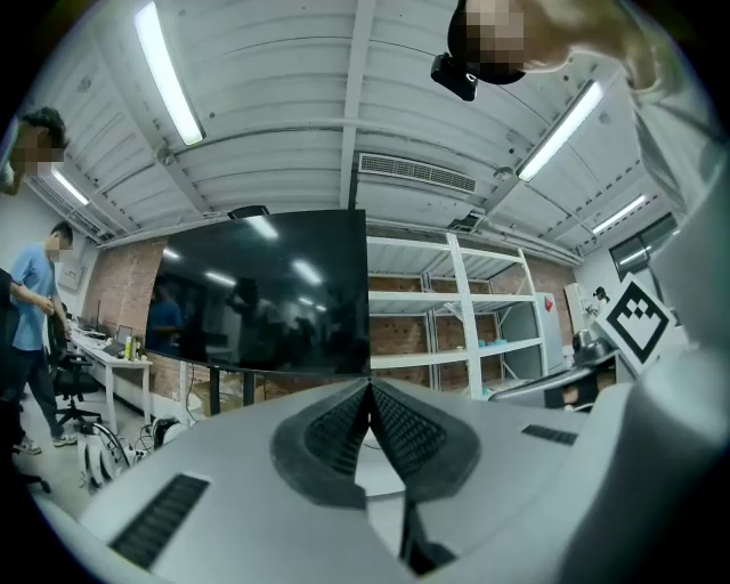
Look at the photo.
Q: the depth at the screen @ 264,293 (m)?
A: about 0.62 m
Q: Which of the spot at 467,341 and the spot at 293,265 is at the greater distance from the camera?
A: the spot at 467,341
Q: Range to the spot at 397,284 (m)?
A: about 1.82 m
